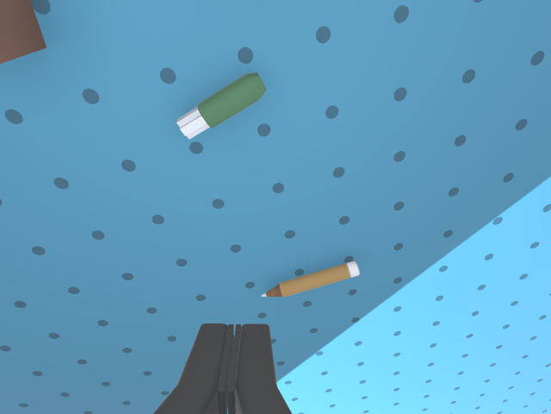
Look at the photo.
Operator: Is the plug sitting left or right of the fingertips?
Robot: Left.
Operator: From the gripper's perspective, how far above or below its aim is the plug? Round it.
Robot: Up: 7 centimetres.
Operator: Relative to my gripper, is the marker on the left or the right?
Robot: Right.
Operator: State the lateral offset of point column 36, row 163 with respect to the gripper tips. Round it.
Robot: Left: 13 centimetres.
Operator: Tell me if point column 212, row 233 is further right than the fingers.
Robot: No.
